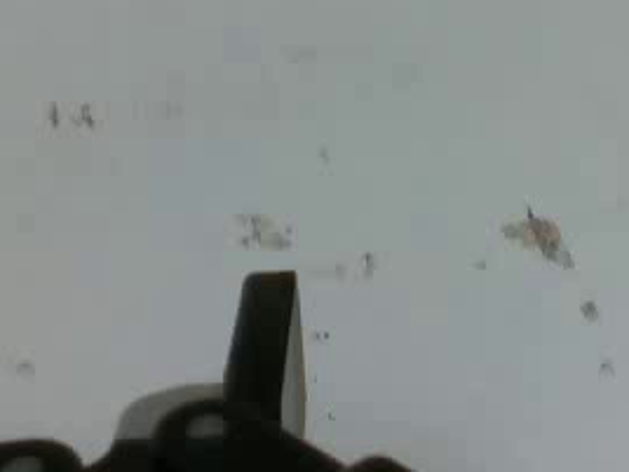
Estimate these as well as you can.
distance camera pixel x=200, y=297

35.7 centimeters

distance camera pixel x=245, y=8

37.8 centimeters

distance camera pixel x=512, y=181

36.2 centimeters

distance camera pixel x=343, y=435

34.7 centimeters

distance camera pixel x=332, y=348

35.2 centimeters

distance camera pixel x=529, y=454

34.3 centimeters

